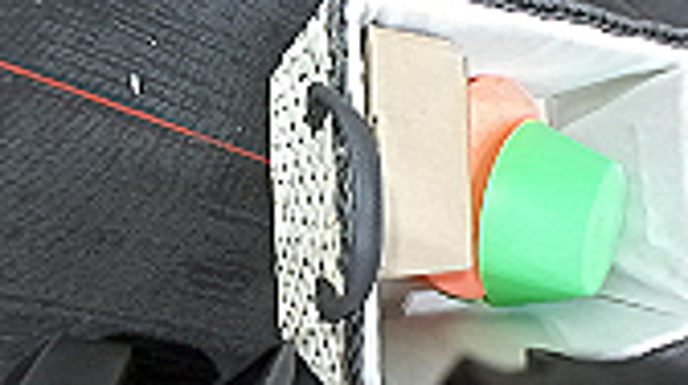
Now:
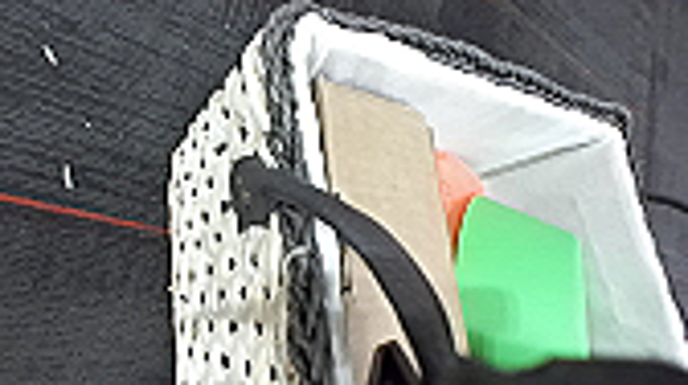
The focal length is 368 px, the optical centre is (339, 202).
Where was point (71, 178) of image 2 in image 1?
[140, 86]
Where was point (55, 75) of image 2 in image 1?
[131, 0]
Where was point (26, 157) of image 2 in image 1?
[104, 64]
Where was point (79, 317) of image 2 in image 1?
[137, 202]
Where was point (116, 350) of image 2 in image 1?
[164, 235]
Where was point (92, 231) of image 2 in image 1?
[151, 132]
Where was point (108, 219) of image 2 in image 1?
[165, 123]
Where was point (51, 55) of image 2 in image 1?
out of view
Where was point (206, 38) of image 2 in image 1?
out of view
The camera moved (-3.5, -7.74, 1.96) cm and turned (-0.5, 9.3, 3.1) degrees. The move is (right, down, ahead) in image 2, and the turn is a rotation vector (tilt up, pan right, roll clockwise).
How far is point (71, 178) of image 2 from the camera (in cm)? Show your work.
Match in image 1: (140, 86)
Lens distortion: small
With the camera's turn undone = (140, 86) rotated by (0.5, -9.3, -3.1) degrees = (47, 83)
Disparity in y = 83 - 178 = -95 px
Pixels from centre = 83 - 202 = -119 px
Depth = (focal length * move down - pixels from centre * move ahead) / disparity = (368 * (-7.74) - (-119) * 1.96) / (-95) = (-2848.32 - (-233.24)) / (-95) = -2615.08 / (-95) = 27.5 cm
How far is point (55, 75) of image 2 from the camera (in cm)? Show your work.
Match in image 1: (131, 0)
Lens distortion: small
With the camera's turn undone = (131, 0) rotated by (0.5, -9.3, -3.1) degrees = (29, -14)
Disparity in y = -14 - 75 = -89 px
Pixels from centre = -14 - 202 = -216 px
Depth = (focal length * move down - pixels from centre * move ahead) / disparity = (368 * (-7.74) - (-216) * 1.96) / (-89) = (-2848.32 - (-423.36)) / (-89) = -2424.96 / (-89) = 27.2 cm
